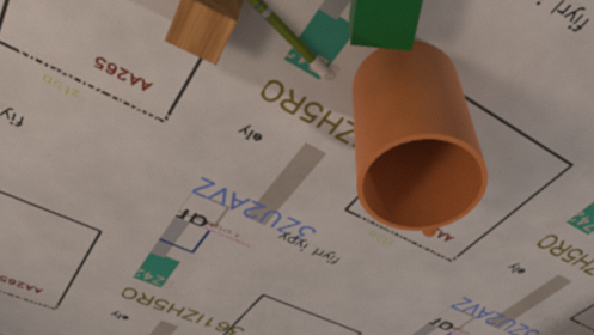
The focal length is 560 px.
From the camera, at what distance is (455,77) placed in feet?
1.11

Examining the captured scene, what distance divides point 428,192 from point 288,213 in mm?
146

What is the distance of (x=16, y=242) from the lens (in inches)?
19.36

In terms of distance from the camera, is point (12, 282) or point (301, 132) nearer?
point (301, 132)

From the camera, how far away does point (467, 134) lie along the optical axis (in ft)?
0.94

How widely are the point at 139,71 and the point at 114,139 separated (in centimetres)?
6.4

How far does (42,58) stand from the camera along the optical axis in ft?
1.22

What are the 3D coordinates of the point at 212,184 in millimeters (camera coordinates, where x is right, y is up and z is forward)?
(-65, -13, 438)

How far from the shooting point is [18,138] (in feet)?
1.37

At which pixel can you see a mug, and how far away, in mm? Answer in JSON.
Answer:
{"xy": [422, 166], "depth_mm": 357}

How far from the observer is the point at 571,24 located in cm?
33.6

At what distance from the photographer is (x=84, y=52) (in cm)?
36.8

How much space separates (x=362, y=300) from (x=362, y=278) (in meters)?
0.03

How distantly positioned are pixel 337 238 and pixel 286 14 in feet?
0.67

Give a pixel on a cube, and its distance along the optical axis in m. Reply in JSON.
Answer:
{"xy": [385, 6], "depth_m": 0.299}

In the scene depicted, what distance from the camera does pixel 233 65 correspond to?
0.37 meters

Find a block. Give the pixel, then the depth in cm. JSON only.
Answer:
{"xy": [204, 19], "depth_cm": 31.4}

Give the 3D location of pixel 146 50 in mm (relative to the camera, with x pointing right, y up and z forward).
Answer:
(-95, 74, 365)

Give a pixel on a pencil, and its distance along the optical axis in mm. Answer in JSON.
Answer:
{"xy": [271, 18], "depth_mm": 338}
